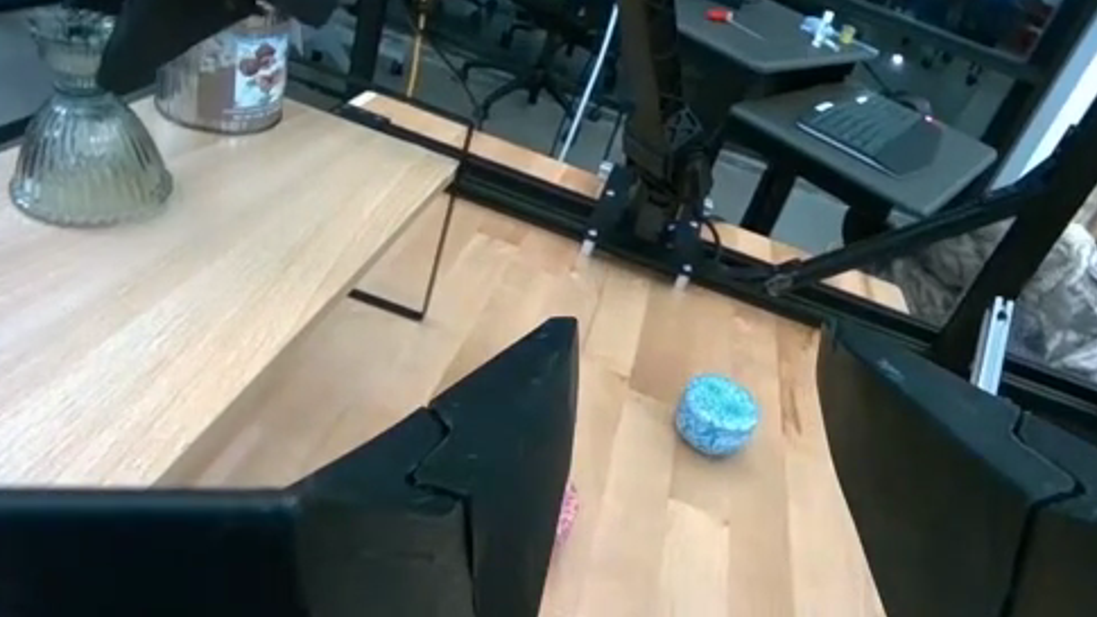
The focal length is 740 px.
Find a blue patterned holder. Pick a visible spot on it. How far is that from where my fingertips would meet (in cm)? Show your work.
Where the fingertips would meet: at (696, 351), depth ~ 11.0 cm
Blue patterned holder: at (720, 407), depth ~ 57.3 cm
Ahead = object depth - fingertip depth = 57.3 - 11.0 = 46.3 cm
Right of the fingertips ~ 6.2 cm
Down from the fingertips ~ 12.6 cm
Straight-line distance = sqrt(ahead**2 + right**2 + down**2) = sqrt(46.3**2 + 6.2**2 + 12.6**2) = 48.4 cm
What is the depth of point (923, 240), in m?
0.748
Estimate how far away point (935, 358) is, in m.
0.812
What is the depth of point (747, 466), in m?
0.584
